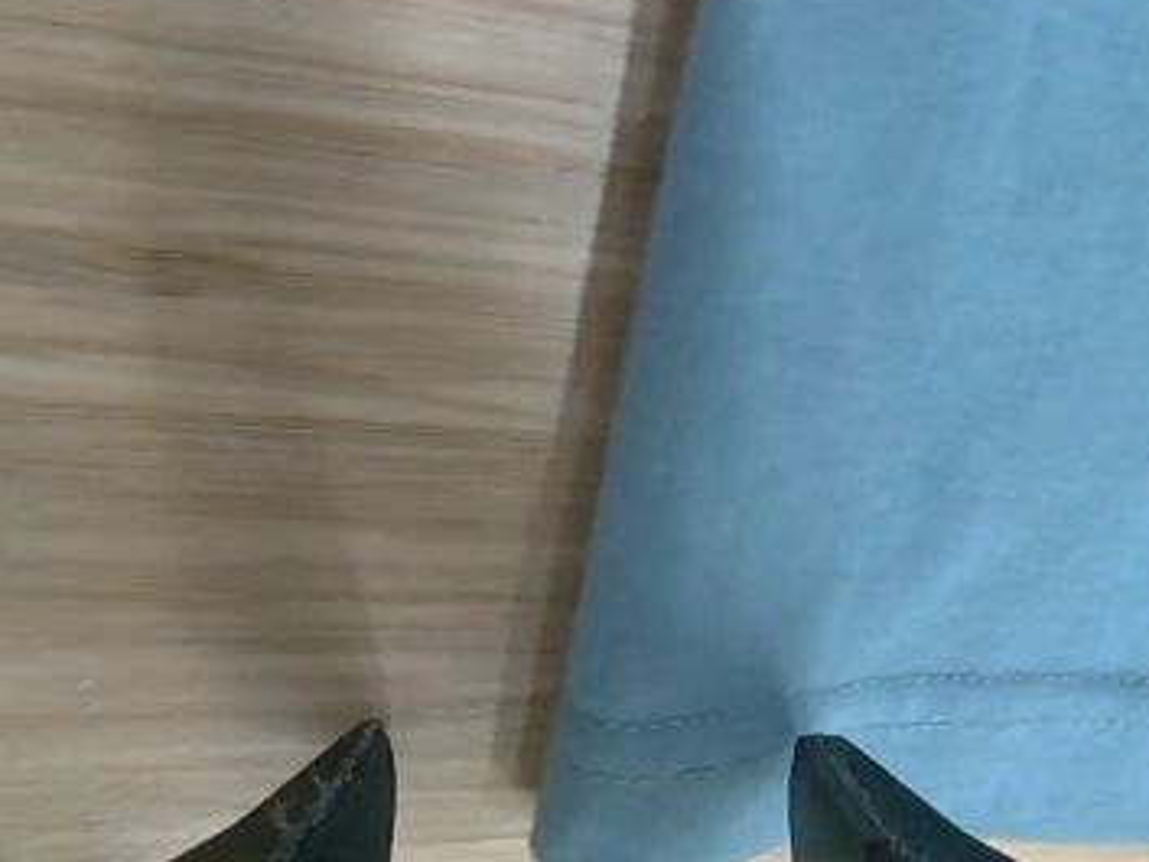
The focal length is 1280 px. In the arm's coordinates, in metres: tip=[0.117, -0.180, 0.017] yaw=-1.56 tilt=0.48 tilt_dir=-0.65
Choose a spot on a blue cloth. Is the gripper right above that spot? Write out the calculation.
Blue cloth: pixel (1140, 414)
Spot straight below the gripper: (595, 758)
Gap right in the image ≈ 0.069 m
Gap up in the image ≈ 0.034 m
Image right, in the arm's axes = (cos(yaw), sin(yaw)) = (cos(-1.56), sin(-1.56)) = (0.011, -1.000)
Image up, in the arm's axes = (-sin(yaw), cos(yaw)) = (1.000, 0.011)
Move = gap right × image right + gap up × image up = 0.069 × (0.011, -1.000) + 0.034 × (1.000, 0.011) = (0.035, -0.069) m
Target = tip + move = (0.117, -0.180) + (0.035, -0.069) = (0.152, -0.249) m
Distance to move = √(0.035² + (-0.069)²) = 0.077 m
Lined up (within 0.02 m)? 0.077 ≥ 0.02, so no
